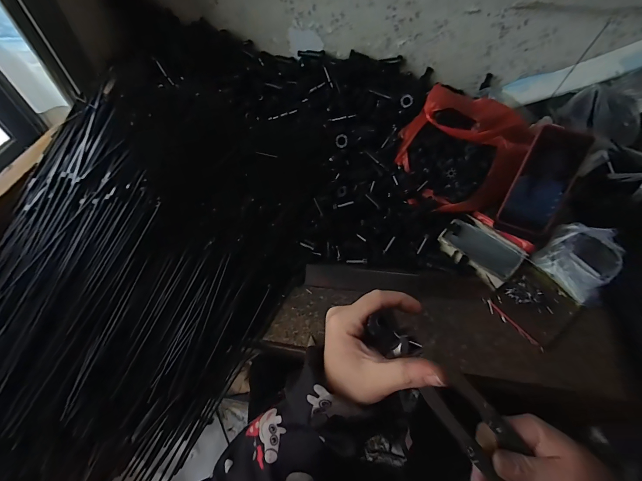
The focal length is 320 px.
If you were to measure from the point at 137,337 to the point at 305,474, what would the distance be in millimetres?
286

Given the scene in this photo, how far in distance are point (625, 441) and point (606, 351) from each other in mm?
116

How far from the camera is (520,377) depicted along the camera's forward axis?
0.45m

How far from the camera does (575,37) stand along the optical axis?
680 millimetres

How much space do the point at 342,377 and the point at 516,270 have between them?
42.5cm

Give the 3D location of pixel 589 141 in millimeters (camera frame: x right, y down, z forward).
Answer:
(400, -148, 471)

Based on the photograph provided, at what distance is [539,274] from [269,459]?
0.52 metres

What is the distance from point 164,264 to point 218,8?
2.088ft

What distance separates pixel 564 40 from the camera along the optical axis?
689 mm

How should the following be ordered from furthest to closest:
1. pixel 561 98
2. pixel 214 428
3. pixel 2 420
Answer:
pixel 214 428, pixel 561 98, pixel 2 420

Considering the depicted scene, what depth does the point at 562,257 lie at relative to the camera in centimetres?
54.2

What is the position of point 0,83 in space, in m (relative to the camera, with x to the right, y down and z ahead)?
(-0.766, -0.375, 0.755)

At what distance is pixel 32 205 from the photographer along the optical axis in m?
0.46

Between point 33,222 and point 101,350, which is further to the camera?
point 33,222

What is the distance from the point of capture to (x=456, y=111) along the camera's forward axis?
591 mm

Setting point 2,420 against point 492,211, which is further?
point 492,211

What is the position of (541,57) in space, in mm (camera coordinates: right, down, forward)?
(503, -416, 720)

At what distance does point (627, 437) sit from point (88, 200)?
0.81m

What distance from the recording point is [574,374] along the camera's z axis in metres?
0.46

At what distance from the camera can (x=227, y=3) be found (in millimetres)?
725

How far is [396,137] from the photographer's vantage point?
62.2cm

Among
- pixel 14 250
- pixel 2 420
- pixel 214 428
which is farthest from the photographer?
pixel 214 428

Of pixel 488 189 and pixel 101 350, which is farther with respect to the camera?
pixel 488 189
